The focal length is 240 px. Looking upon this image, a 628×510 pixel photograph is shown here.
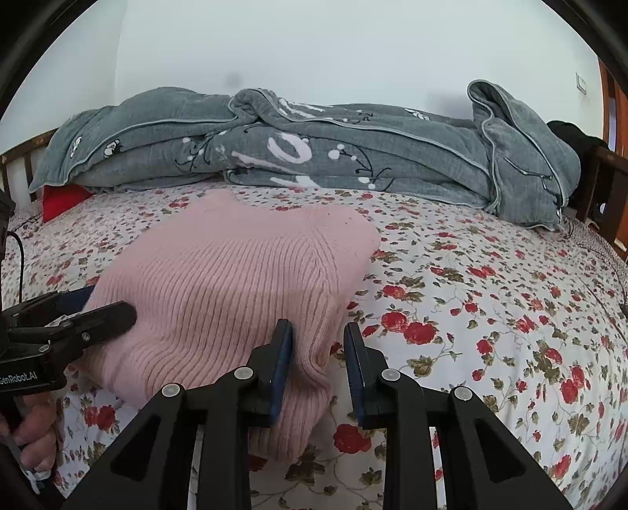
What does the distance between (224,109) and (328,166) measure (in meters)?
0.334

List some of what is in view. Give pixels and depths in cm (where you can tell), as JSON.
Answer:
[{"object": "heaped grey duvet", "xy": [314, 153], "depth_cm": 45.3}, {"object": "red cushion", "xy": [63, 199]}]

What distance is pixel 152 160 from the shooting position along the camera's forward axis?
0.460m

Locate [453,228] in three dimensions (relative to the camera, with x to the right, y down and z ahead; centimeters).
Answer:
(22.0, -6.3, 34.8)

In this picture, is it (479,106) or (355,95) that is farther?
(355,95)

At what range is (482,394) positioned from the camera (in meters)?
0.107

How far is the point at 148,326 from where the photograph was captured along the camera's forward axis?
0.112 m

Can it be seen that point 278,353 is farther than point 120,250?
No

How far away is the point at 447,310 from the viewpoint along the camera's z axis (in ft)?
0.559

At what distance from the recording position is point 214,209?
0.249 metres

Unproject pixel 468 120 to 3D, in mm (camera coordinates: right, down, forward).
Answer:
(503, -495, 589)

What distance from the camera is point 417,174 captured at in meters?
0.453

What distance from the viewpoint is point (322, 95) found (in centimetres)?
65.8

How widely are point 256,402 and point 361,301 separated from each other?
129 millimetres

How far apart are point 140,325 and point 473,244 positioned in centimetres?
37.7

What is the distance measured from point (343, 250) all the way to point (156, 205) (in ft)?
1.484

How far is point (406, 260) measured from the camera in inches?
9.60

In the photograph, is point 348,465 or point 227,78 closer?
point 348,465
